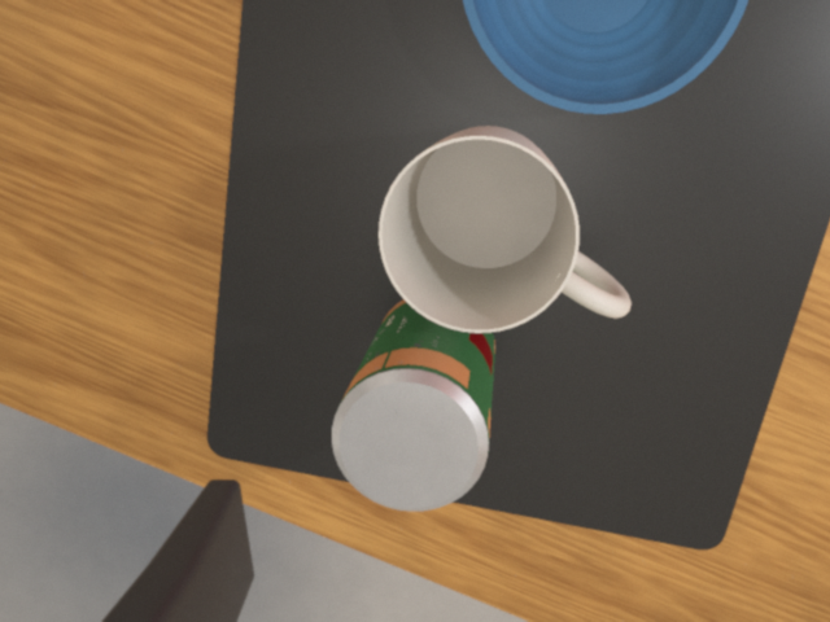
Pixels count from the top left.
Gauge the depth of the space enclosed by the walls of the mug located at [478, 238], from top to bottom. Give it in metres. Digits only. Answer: 0.092
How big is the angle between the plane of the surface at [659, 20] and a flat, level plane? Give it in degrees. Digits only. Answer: 32
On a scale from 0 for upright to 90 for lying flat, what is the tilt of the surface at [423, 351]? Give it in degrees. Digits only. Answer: 0
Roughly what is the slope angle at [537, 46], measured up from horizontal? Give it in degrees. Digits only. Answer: 37
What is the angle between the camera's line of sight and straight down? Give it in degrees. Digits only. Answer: 19
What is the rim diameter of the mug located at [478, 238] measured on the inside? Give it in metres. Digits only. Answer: 0.079
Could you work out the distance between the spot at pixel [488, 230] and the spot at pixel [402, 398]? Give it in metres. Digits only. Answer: 0.127
